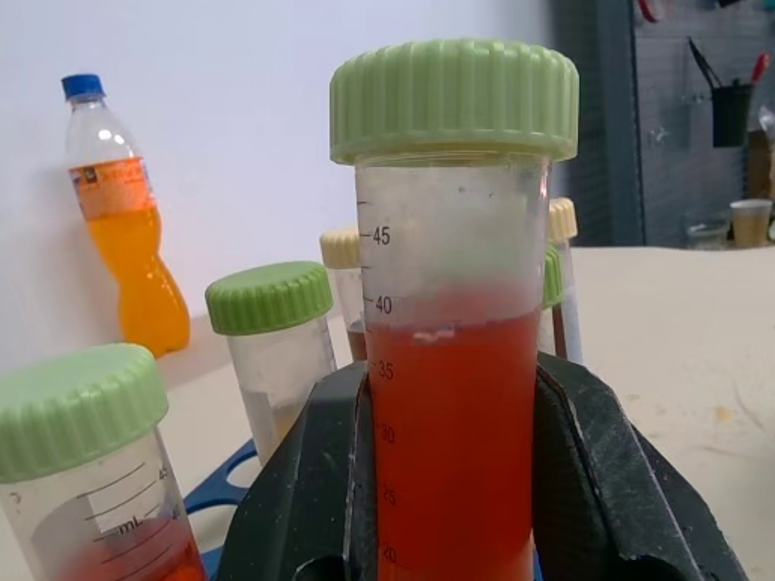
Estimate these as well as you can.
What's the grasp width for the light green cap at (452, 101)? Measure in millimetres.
The width of the light green cap at (452, 101) is 14 mm.

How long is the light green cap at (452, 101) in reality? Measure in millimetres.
The maximum extent of the light green cap at (452, 101) is roughly 31 mm.

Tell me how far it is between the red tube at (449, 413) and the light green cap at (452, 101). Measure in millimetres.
Measured point to point, the red tube at (449, 413) and the light green cap at (452, 101) are 38 mm apart.

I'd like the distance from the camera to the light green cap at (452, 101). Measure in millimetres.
Along the camera's viewing axis, the light green cap at (452, 101) is 65 mm out.

